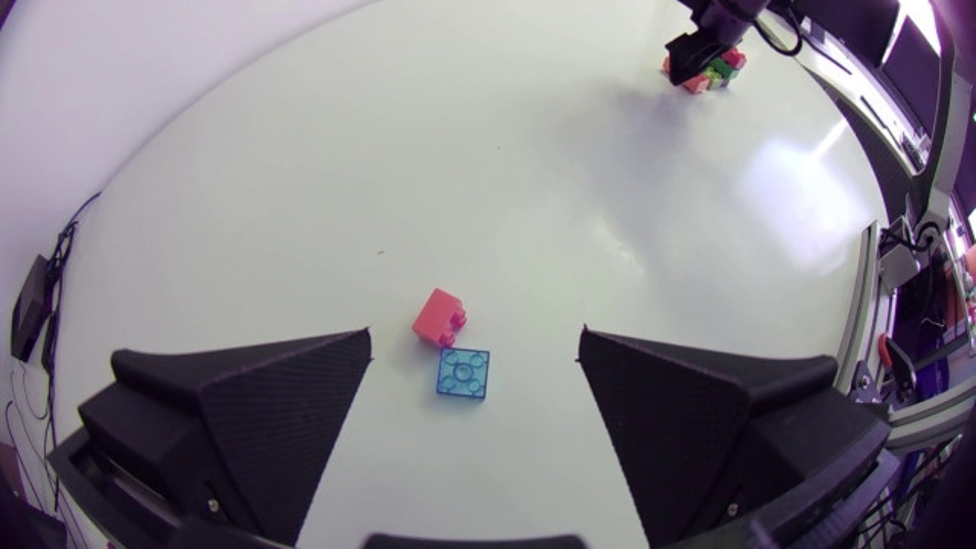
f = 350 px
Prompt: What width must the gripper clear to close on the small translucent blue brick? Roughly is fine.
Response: 3 cm.

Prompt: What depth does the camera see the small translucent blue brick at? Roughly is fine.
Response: 21 cm.

